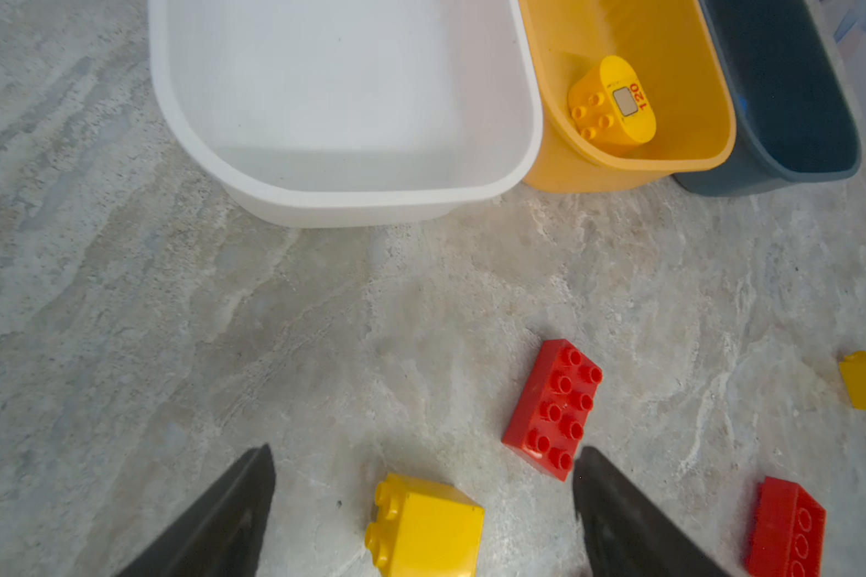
[request] Is the white tub located at (345, 82) left or right of the fingertips from this viewpoint?
[reply] left
[request] Out of reach or not: with a 5.8 centimeters straight-line reach from the fingertips, is the square yellow brick located at (426, 532) out of reach? Yes or no?
[reply] yes
[request] To steer the gripper away from the white tub located at (345, 82), which vertical direction in the image is correct?
[reply] down
